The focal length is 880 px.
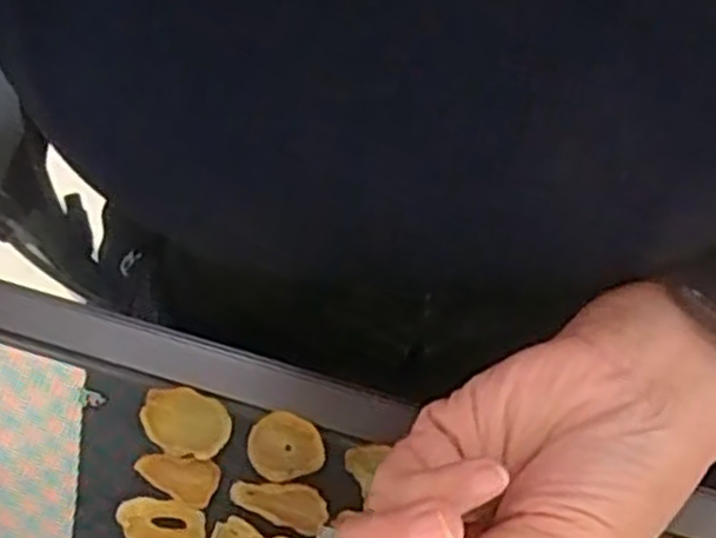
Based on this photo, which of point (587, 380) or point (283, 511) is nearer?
point (587, 380)

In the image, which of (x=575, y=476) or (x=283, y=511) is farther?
(x=283, y=511)

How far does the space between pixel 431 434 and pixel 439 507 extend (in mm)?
40

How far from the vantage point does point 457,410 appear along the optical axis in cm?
26.8

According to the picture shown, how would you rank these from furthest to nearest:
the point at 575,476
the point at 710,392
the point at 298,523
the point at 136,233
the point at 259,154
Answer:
the point at 136,233 → the point at 259,154 → the point at 298,523 → the point at 710,392 → the point at 575,476

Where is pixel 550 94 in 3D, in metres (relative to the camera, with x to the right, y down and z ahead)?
(0.086, -0.078, 0.392)

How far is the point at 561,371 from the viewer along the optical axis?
263mm

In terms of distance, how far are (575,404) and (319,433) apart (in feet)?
0.332

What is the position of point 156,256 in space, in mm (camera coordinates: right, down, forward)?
(-101, -6, 438)

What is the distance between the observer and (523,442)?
0.856ft

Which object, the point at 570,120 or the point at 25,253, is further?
the point at 25,253

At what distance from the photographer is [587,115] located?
0.391 meters

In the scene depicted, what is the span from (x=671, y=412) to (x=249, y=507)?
15.1cm

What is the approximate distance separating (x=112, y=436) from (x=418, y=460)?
1.157 ft

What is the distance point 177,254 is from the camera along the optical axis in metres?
0.426

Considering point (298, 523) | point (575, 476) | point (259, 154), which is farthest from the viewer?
point (259, 154)

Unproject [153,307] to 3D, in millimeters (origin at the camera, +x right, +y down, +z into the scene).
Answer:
(-99, 19, 424)

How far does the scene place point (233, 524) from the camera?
1.032ft

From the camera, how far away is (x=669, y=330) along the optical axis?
276 mm

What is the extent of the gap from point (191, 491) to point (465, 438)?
0.110m

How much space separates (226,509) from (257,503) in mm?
11

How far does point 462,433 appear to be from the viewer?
0.264 m

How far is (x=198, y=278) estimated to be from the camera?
1.372 feet
